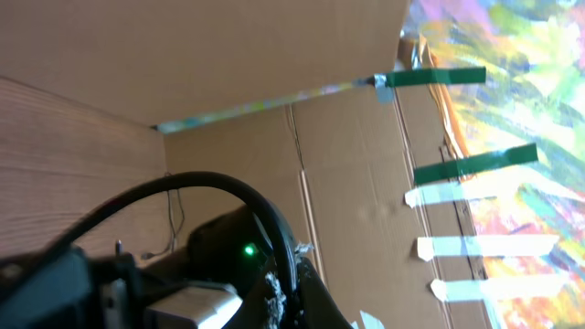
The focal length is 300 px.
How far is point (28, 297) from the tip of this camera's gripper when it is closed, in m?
0.111

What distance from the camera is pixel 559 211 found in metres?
0.749

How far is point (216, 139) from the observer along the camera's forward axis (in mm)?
957

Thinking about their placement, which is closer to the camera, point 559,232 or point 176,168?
point 559,232

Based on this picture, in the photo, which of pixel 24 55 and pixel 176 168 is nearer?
pixel 24 55

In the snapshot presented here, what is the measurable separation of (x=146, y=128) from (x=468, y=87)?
0.956 metres

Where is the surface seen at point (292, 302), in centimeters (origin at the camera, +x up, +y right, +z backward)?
(-3.4, 0.0, -7.4)

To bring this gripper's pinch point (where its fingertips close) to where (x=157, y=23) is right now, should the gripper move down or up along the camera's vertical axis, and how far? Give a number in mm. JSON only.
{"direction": "up", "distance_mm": 268}

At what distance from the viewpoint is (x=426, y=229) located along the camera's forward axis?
803 millimetres

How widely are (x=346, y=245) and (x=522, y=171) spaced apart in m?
0.503

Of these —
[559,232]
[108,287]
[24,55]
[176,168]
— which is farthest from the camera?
[176,168]

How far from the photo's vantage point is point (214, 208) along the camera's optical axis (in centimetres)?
92.7

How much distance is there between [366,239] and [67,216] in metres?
0.716

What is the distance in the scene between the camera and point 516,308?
0.742 m

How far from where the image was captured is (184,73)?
0.656 meters

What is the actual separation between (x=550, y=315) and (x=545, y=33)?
0.736 meters

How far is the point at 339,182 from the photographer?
2.831 feet

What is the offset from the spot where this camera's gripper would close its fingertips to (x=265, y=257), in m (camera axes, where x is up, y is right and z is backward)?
(-0.031, -0.018, -0.112)

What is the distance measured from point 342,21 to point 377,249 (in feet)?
1.927

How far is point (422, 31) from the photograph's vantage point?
2.833 ft

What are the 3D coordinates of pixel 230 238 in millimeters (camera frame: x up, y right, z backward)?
(-52, -44, -208)

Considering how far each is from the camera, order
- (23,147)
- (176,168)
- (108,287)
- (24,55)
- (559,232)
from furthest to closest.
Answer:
(176,168)
(559,232)
(23,147)
(24,55)
(108,287)

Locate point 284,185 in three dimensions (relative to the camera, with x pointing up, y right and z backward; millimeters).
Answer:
(-61, -26, -894)

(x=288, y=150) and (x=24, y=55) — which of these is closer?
(x=24, y=55)

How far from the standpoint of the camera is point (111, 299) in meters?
0.151

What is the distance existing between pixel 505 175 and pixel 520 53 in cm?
33.9

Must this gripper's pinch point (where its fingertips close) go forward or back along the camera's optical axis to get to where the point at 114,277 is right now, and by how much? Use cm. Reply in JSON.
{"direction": "forward", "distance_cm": 6.0}
